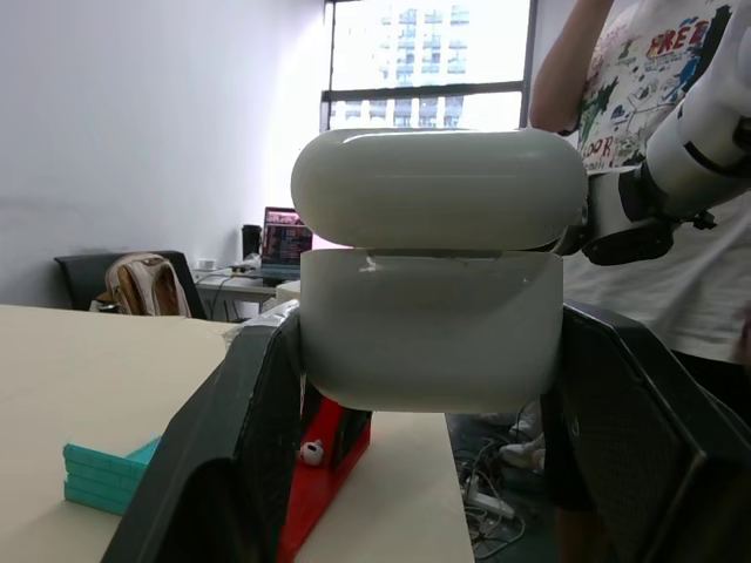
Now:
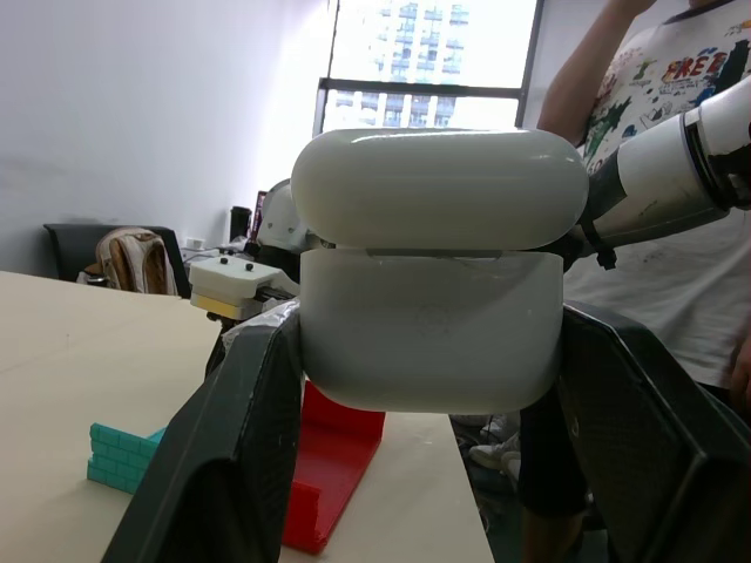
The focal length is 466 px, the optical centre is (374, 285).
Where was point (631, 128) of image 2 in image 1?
[620, 108]
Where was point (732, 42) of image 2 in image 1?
[713, 9]
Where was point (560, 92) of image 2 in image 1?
[546, 78]
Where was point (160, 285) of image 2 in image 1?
[172, 307]
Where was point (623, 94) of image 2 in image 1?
[610, 75]
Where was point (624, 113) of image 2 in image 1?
[612, 94]
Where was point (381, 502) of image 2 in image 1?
[362, 506]
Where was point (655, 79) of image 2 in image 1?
[639, 56]
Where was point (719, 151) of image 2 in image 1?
moved
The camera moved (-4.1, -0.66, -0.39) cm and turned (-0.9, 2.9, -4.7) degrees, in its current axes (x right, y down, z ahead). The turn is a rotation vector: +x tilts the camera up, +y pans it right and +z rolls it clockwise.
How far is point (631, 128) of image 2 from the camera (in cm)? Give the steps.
Match in image 1: (620, 108)
Lens distortion: small
With the camera's turn undone = (620, 108) rotated by (0.9, -2.9, 4.7) degrees = (605, 124)
Parallax in x = 605 - 631 = -26 px
Pixels from centre = 605 - 374 = 231 px
Depth = (focal length * move right - pixels from centre * move ahead) / parallax = (466 * (-4.1) - 231 * (-0.39)) / (-26) = (-1910.6 - (-90.09)) / (-26) = -1820.51 / (-26) = 70.0 cm
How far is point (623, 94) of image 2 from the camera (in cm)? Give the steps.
Match in image 1: (610, 75)
Lens distortion: small
With the camera's turn undone = (610, 75) rotated by (0.9, -2.9, 4.7) degrees = (599, 90)
Parallax in x = 599 - 623 = -24 px
Pixels from centre = 599 - 374 = 225 px
Depth = (focal length * move right - pixels from centre * move ahead) / parallax = (466 * (-4.1) - 225 * (-0.39)) / (-24) = (-1910.6 - (-87.75)) / (-24) = -1822.85 / (-24) = 76.0 cm
